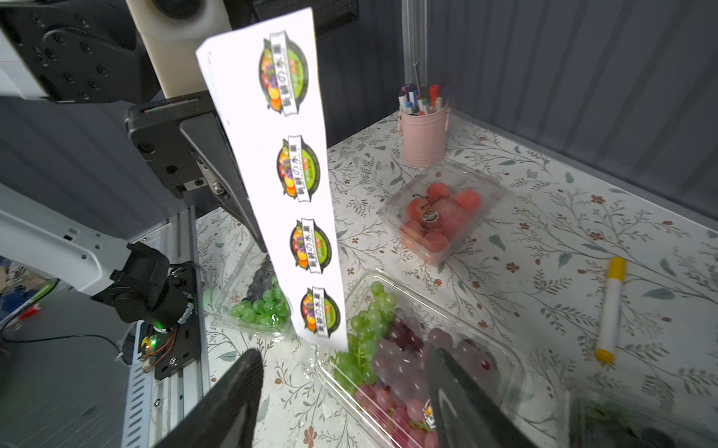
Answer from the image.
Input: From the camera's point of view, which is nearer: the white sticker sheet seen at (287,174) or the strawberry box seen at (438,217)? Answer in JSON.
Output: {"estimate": "white sticker sheet"}
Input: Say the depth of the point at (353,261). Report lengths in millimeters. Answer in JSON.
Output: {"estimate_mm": 450}
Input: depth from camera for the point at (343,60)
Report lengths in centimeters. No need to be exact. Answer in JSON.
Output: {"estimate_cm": 66}
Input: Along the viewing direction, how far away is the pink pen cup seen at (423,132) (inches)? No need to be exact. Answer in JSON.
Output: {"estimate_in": 20}
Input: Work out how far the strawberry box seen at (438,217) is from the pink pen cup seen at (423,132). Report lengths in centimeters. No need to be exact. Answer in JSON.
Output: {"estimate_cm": 19}
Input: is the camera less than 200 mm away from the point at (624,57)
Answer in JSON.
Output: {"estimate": false}
